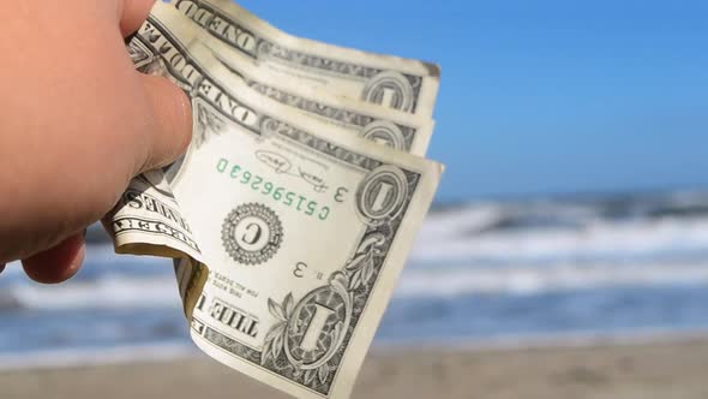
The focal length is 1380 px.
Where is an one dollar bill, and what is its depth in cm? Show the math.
Location: (294, 90)
Endpoints: (143, 28), (429, 143)
Size in the image = sqrt((429 - 143)^2 + (143 - 28)^2) = 308 px
Real size: about 8.1 cm
Depth = focal length * real size / size in the image = 1380 * 8.1 / 308 = 36.3 cm
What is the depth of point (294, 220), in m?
0.346
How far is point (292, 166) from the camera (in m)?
0.344
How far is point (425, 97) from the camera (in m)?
0.392
